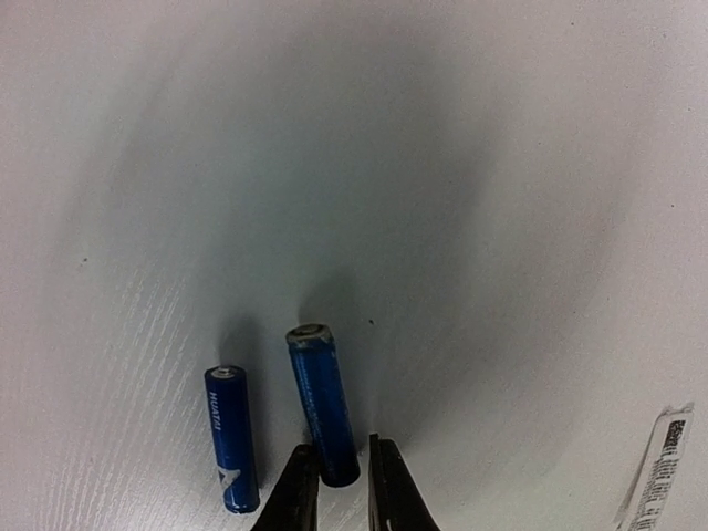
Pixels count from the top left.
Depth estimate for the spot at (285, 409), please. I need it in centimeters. About 9.2 cm.
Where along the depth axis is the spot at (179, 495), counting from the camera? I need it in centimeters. About 9.5 cm.
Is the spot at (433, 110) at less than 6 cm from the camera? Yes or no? No.
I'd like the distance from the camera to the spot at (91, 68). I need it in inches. About 3.2 in.
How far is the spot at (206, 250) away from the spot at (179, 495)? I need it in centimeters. About 7.7 cm.
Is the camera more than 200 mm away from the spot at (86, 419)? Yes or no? No.
